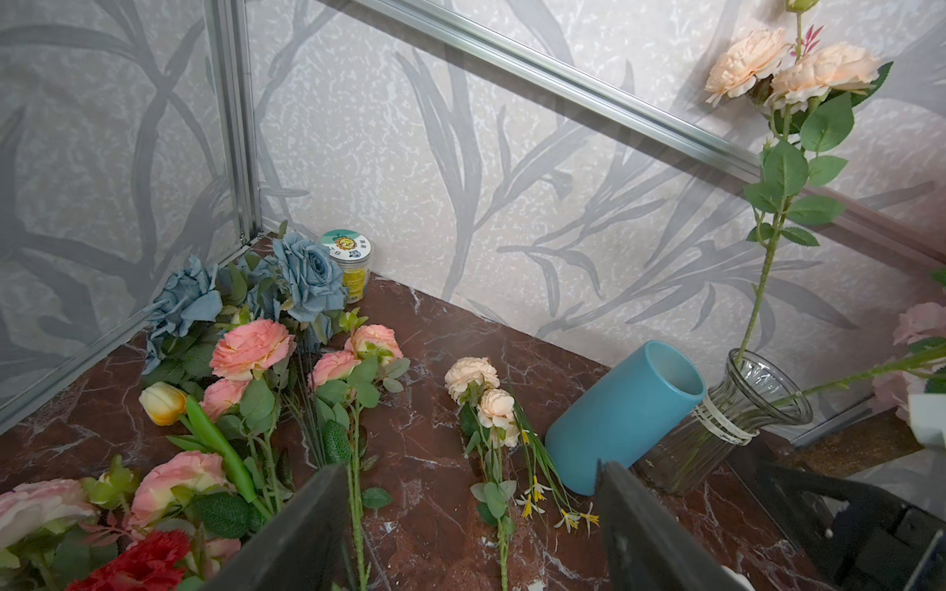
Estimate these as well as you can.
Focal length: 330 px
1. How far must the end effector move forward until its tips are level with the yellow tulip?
Approximately 188mm
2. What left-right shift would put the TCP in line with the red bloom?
Left by 219mm
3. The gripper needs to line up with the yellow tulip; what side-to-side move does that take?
Left by 308mm
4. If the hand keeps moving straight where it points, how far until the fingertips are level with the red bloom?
Approximately 57mm
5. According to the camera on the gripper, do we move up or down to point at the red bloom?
Down
